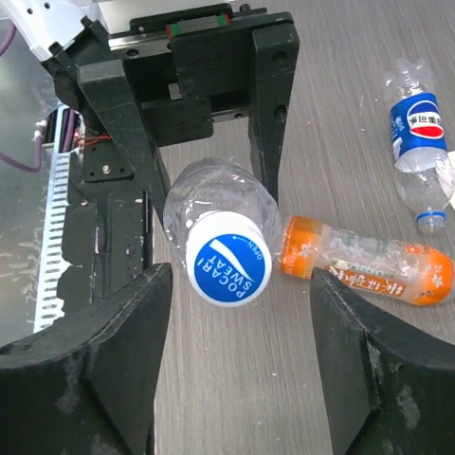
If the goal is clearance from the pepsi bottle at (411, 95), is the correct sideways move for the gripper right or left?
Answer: left
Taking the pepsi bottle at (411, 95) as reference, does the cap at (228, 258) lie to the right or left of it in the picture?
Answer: left
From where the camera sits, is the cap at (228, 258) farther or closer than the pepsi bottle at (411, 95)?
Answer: closer
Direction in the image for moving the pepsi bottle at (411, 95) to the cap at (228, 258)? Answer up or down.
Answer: down
